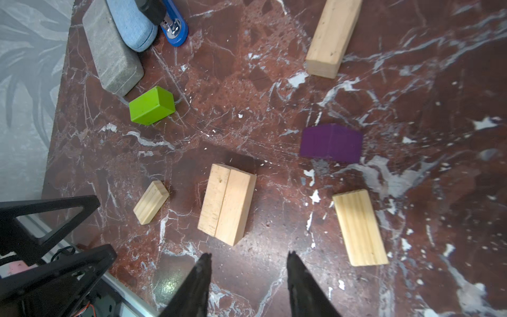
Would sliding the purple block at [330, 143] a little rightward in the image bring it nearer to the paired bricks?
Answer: no
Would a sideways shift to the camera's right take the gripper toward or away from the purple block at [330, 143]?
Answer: toward
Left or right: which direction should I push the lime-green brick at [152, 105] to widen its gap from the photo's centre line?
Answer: left
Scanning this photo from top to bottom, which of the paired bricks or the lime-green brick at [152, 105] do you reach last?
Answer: the paired bricks
